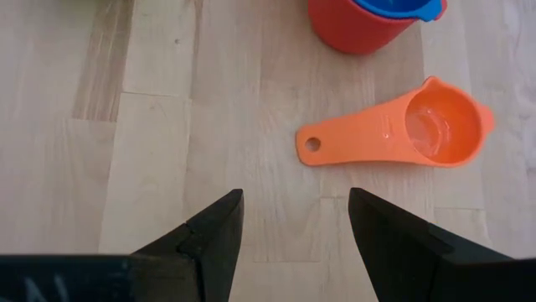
> Which side would I find the orange cup at [402, 126] on relative to my fingers, left or right?
Right.
> Compute the up-down displacement of the orange cup at [402, 126] from the gripper's pointing axis in the gripper's own frame. Use cm.
Up 0.8 centimeters.
> how far do the fingers have to go forward to get to the orange cup at [402, 126]
Use cm.
8.1 centimeters.
